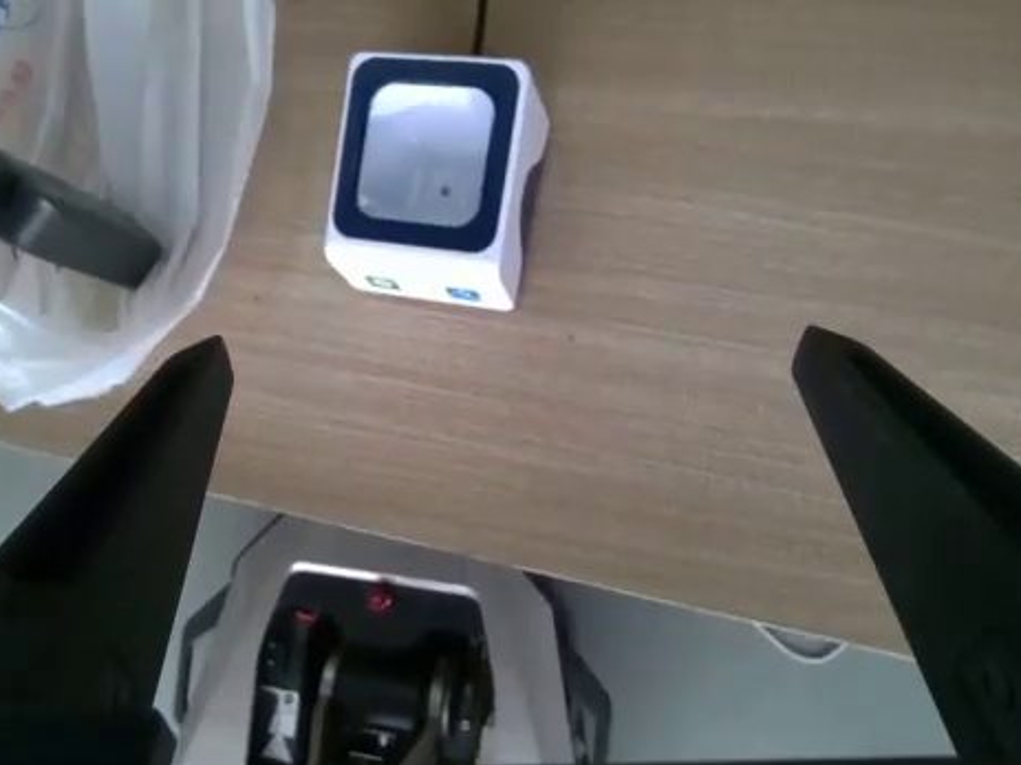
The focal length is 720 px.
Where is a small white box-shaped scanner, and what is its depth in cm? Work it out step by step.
Position in the image: (444, 131)
Opposite edges: (420, 297), (454, 59)
Apparent size = √((454 − 420)² + (297 − 59)²) = 240 px
True size ≈ 11.7 cm
Distance from the camera = focal length × true size ÷ apparent size = 720 × 11.7 ÷ 240 = 35.1 cm
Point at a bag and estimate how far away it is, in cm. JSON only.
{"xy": [106, 87], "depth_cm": 45.8}
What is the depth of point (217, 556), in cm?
122.0
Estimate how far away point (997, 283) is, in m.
0.340
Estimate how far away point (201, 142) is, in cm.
42.7
